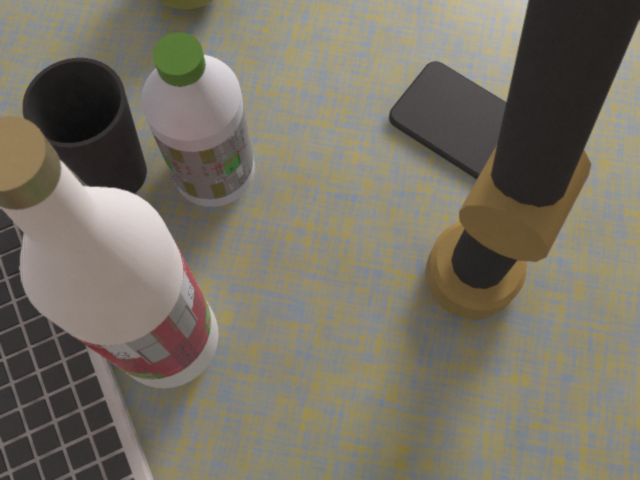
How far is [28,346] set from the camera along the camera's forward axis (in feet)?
1.74

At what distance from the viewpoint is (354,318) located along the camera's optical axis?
55.1cm

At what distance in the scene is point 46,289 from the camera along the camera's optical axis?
34.1 centimetres

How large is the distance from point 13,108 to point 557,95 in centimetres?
47.6

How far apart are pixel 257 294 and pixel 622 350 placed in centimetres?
27.4

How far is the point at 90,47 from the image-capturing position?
2.077 feet

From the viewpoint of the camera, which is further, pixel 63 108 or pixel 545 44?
pixel 63 108

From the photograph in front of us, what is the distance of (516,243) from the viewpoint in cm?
40.6

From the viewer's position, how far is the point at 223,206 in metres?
0.58

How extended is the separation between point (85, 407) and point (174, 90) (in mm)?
230

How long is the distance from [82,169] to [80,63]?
0.07m

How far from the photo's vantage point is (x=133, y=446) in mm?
506

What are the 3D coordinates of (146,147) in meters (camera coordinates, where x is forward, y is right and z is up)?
(0.600, -0.141, 0.075)

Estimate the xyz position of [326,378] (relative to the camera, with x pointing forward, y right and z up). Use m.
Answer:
(0.536, 0.005, -0.101)

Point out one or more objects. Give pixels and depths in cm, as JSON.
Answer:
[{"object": "cup", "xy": [82, 114], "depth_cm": 54.7}]

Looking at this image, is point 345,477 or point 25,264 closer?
point 25,264

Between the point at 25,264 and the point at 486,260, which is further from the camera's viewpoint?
the point at 486,260

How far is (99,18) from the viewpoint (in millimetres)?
643
